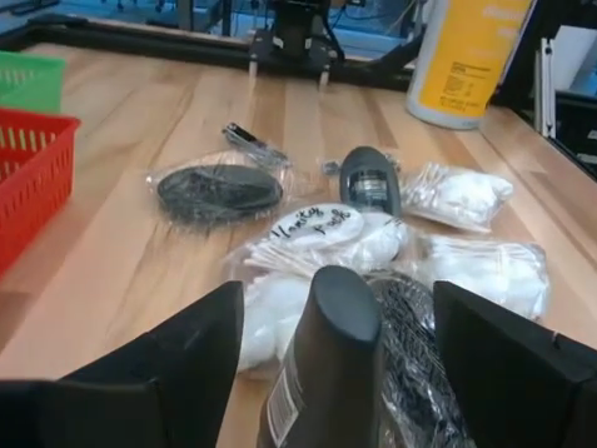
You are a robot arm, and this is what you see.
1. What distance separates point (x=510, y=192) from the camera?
34.6 cm
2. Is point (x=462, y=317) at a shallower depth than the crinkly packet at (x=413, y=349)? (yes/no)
yes
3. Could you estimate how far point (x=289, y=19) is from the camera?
58.4 cm
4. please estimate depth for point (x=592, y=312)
27.5 cm
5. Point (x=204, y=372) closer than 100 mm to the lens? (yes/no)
yes
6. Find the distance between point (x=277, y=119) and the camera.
47.8 cm
